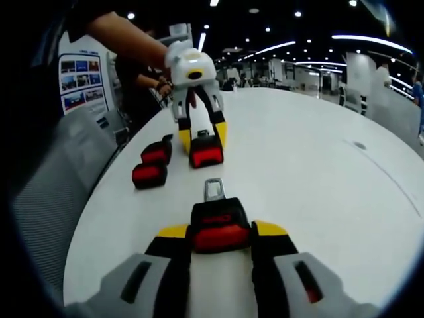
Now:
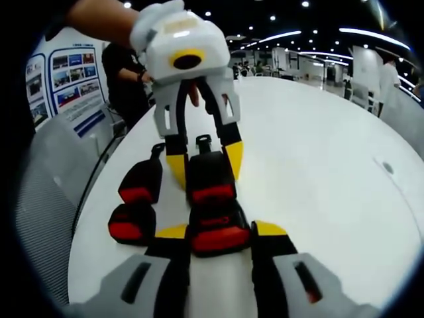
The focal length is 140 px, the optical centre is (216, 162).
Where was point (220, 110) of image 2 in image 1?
[211, 104]
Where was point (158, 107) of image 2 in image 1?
[174, 102]
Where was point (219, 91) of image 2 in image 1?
[211, 94]
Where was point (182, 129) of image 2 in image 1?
[188, 117]
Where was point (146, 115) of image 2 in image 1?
[153, 119]
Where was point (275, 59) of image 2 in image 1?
[272, 70]
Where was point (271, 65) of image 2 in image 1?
[267, 77]
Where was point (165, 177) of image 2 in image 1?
[174, 151]
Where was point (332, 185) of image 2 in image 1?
[296, 152]
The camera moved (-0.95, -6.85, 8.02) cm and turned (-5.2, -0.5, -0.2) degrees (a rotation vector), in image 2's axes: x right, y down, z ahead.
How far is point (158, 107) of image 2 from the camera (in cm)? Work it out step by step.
In image 1: (174, 102)
Lens distortion: too large to triangulate
Depth by eye ≈ 13.4 cm
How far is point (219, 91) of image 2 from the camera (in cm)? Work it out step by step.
In image 1: (211, 94)
Lens distortion: too large to triangulate
Depth by eye ≈ 13.6 cm
